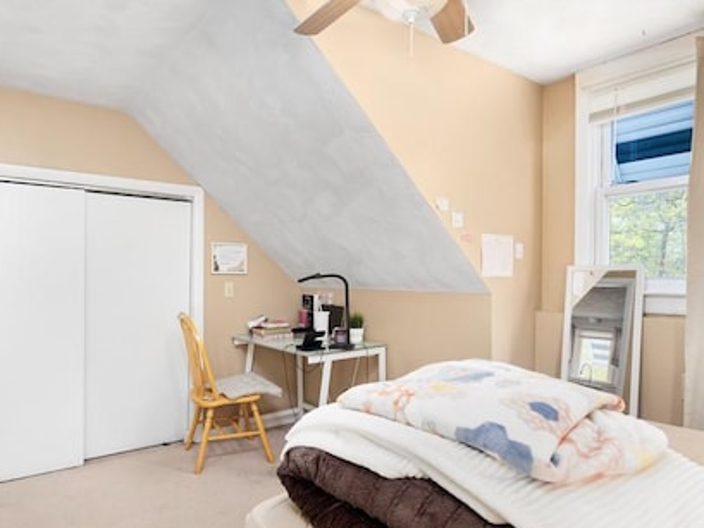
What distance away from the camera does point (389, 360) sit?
332 centimetres

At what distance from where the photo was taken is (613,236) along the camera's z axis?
3.02 metres

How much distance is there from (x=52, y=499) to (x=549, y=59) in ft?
11.9

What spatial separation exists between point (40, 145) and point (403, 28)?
2.22 metres

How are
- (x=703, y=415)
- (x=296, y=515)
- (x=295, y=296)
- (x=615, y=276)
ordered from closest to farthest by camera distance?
(x=296, y=515) → (x=703, y=415) → (x=615, y=276) → (x=295, y=296)

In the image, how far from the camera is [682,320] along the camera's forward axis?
2641mm

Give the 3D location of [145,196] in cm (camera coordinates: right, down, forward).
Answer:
(-143, -46, 323)

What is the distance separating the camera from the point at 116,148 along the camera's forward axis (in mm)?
3113

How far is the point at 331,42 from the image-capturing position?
7.17 feet

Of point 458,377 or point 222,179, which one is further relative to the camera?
point 222,179

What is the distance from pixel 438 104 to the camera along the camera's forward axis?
265 centimetres

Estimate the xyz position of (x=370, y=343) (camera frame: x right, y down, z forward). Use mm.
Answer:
(117, 555, 3366)

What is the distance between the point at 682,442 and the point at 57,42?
9.93 feet

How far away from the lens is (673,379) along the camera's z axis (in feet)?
8.65

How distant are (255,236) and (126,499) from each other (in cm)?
197

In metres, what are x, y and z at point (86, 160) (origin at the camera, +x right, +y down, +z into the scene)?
(-1.71, -0.66, 2.99)

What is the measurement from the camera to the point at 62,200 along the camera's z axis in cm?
287

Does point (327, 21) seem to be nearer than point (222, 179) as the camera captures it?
Yes

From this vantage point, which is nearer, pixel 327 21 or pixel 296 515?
pixel 296 515

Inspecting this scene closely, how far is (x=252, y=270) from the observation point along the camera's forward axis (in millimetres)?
3686

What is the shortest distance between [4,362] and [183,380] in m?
1.13

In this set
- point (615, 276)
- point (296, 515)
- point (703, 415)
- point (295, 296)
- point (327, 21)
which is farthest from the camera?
point (295, 296)

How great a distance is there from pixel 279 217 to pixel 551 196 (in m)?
1.75
